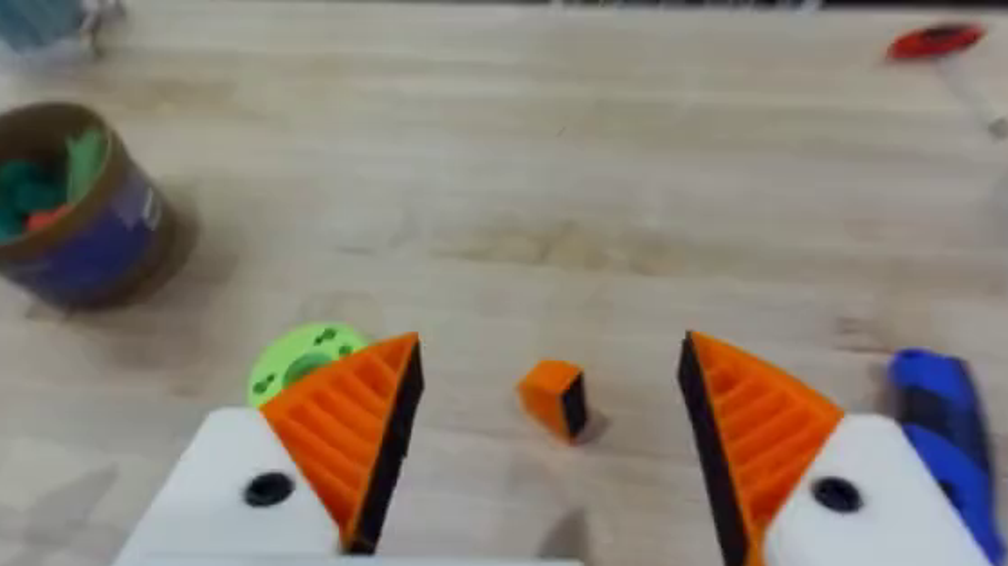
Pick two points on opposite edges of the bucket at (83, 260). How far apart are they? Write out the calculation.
Physical span ≈ 13.2 cm
Opposite edges: (14, 281), (102, 118)
Apparent span = √((102 - 14)² + (281 - 118)²) = 185 px
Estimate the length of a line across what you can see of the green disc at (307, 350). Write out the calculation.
Physical span ≈ 7.7 cm
Opposite edges: (248, 384), (350, 326)
Apparent span = √((350 - 248)² + (384 - 326)²) = 117 px
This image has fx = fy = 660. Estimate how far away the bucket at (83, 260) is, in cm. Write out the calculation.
Depth = focal length × physical span / apparent span = 660 × 13.2 / 185 = 47.1 cm
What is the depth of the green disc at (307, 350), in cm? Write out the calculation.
Depth = focal length × physical span / apparent span = 660 × 7.7 / 117 = 43.4 cm
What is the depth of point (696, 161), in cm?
53.5
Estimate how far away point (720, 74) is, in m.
0.58
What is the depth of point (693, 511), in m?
0.40
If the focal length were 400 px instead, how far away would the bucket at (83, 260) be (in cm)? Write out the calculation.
Depth = focal length × physical span / apparent span = 400 × 13.2 / 185 = 28.5 cm
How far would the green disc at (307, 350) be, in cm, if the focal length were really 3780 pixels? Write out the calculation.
Depth = focal length × physical span / apparent span = 3780 × 7.7 / 117 = 248.8 cm
